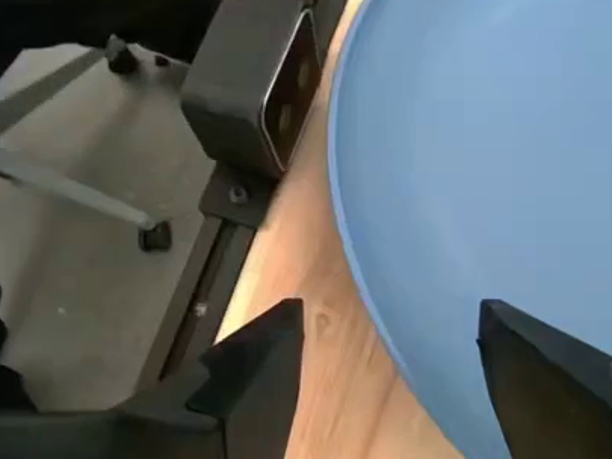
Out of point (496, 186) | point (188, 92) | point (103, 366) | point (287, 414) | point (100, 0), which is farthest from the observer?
point (103, 366)

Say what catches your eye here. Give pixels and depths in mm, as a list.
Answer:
- black box [250, 74]: 144 mm

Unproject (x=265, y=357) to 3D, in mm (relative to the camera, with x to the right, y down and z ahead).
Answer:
(-6, 19, 75)

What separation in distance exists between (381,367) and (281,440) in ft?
0.298

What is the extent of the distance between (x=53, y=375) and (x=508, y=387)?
975mm

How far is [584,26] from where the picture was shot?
0.176 metres

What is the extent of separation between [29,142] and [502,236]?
1.072 meters

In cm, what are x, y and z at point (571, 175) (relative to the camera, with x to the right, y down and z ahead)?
(9.5, -1.9, 16.8)

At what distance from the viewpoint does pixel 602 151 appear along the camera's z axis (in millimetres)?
169

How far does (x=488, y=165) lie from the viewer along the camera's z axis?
0.170 m

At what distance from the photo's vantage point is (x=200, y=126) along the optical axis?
0.154 metres

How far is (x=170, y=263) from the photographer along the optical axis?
0.939 m

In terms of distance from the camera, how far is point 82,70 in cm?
99.3

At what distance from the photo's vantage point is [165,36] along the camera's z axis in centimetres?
56.5

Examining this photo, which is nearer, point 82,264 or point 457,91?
point 457,91

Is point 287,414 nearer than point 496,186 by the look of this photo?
Yes

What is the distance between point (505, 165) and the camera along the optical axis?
0.170 metres

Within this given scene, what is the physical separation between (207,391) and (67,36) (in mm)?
509
